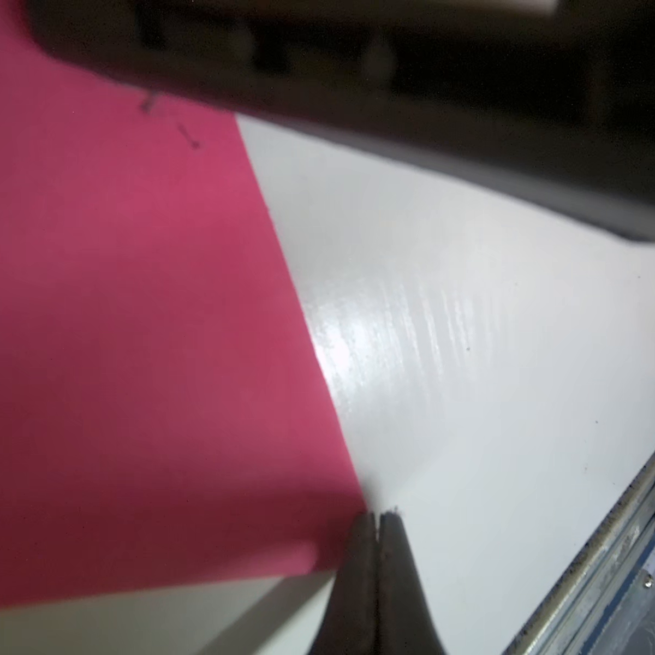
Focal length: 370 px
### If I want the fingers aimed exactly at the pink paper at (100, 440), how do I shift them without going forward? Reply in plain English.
Correction is 4.8 centimeters left and 4.3 centimeters up.

